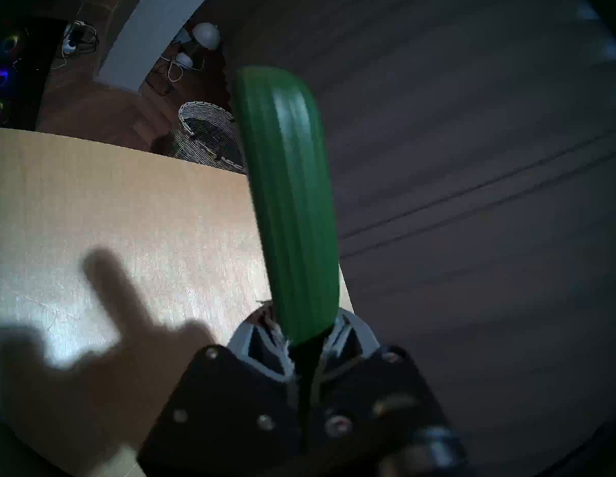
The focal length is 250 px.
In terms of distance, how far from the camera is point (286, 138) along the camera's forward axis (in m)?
0.068

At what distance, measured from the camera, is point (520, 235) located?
788mm

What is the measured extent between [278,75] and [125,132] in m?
1.215

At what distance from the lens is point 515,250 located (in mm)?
800

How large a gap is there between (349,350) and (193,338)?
0.184 metres

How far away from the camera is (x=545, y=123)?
27.66 inches

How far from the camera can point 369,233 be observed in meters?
1.088

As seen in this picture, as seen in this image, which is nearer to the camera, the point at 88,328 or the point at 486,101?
the point at 88,328

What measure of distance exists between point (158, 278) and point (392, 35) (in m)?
1.349

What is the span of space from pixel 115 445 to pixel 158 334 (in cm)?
9.4

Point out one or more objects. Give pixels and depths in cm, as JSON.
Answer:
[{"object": "woven basket", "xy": [205, 131], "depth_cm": 109.8}, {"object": "lint roller", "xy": [290, 194], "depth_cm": 7.3}]

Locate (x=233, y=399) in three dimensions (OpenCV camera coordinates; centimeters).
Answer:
(-2.0, 4.3, 6.2)

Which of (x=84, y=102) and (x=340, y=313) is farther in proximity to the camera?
(x=84, y=102)

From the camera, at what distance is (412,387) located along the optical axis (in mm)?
65

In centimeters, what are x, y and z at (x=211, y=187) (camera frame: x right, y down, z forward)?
(-11.8, -6.3, 29.6)

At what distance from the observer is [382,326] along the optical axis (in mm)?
1083

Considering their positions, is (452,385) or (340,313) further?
(452,385)

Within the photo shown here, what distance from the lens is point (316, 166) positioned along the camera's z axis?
0.244 feet
